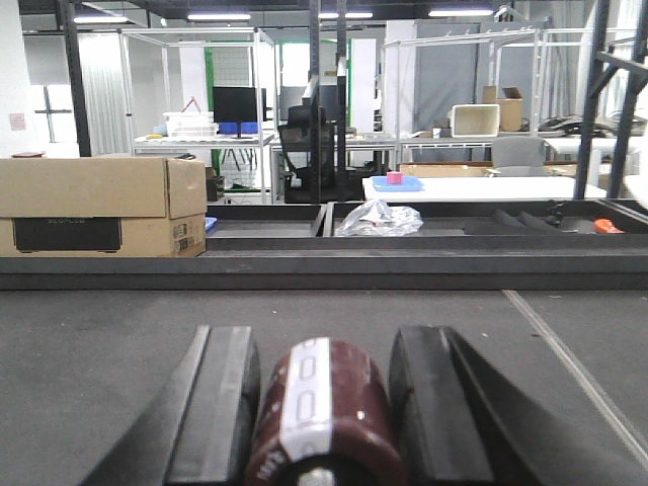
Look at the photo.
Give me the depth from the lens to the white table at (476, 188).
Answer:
220.7 cm
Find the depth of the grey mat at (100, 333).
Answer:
90.4 cm
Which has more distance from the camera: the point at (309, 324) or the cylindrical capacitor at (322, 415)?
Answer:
the point at (309, 324)
